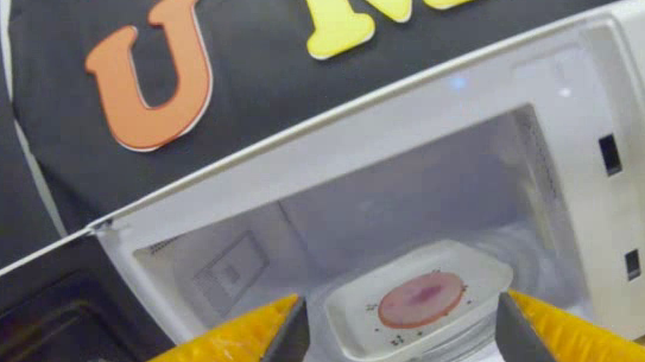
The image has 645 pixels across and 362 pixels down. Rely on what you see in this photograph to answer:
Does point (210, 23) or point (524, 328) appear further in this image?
point (210, 23)

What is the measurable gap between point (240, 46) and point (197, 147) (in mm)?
213

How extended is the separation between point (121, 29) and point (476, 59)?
739mm

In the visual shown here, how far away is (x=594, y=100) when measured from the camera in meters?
0.14

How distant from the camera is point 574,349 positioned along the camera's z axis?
0.285 feet

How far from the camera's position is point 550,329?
103 mm

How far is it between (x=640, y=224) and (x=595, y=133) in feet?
0.23

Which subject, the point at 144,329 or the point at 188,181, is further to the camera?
the point at 144,329

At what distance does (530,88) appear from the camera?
0.501 ft

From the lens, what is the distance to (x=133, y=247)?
25.5 centimetres

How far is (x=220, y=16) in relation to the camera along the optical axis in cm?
60.6

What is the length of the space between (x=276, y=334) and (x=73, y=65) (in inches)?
32.54

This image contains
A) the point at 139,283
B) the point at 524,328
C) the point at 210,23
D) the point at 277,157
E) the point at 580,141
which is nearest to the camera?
the point at 524,328

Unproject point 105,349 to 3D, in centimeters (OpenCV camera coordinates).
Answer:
(-55.1, 46.9, 72.7)

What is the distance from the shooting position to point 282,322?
132 mm

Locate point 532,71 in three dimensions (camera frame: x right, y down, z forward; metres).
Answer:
(0.097, -0.058, 0.151)

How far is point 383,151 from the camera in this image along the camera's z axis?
18.6 centimetres
